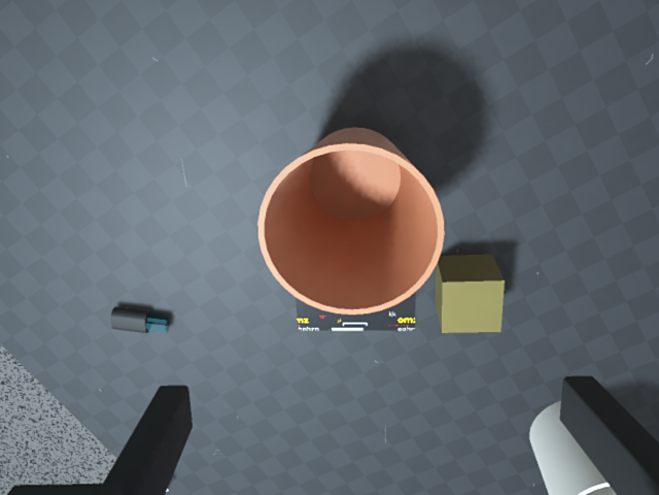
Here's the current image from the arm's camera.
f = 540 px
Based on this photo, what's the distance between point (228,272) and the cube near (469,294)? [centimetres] Around 16.8 cm.
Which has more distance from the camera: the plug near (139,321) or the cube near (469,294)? The plug.
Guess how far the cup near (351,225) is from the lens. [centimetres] Around 35.6 cm.
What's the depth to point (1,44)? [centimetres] Around 33.2 cm.
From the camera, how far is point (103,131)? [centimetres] Around 35.1 cm.
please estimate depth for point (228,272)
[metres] Around 0.389 m.
